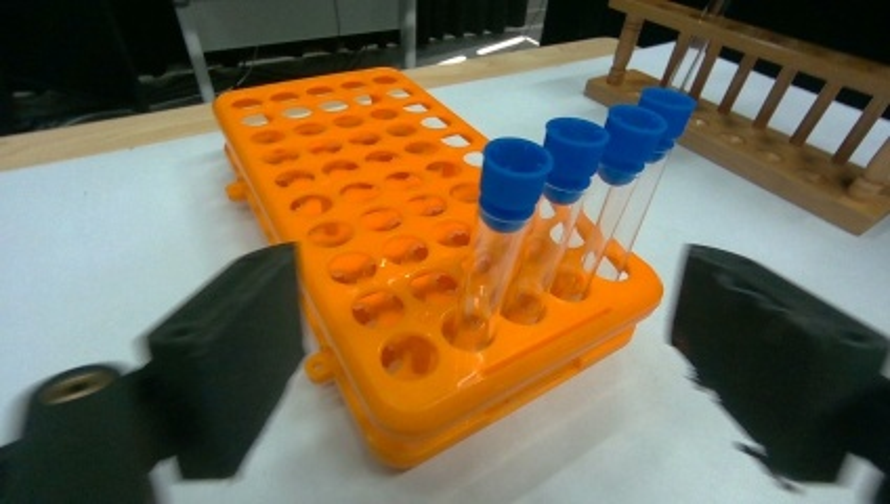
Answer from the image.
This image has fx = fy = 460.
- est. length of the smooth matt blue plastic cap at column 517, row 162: 0.02 m
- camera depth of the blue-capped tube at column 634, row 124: 0.13 m
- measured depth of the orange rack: 0.23 m
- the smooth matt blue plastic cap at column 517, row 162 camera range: 0.11 m
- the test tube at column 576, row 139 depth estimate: 0.12 m
